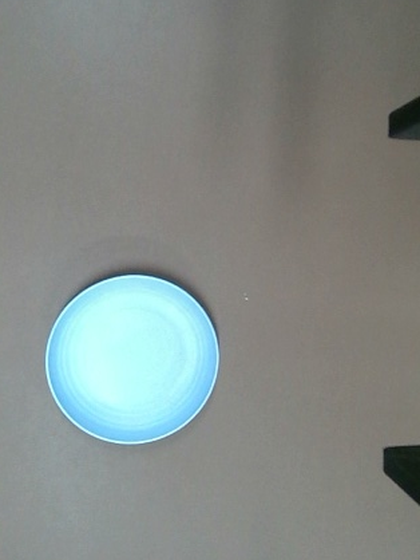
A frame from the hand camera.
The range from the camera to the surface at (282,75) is 624 millimeters.
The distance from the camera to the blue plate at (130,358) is 625 millimeters.
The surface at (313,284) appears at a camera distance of 653 millimeters.
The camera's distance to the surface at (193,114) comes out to 614 millimeters.
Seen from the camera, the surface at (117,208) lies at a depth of 613 millimeters.
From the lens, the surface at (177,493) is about 653 millimeters away.
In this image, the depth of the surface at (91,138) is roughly 601 millimeters.
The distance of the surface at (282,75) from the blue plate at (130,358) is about 389 millimeters.
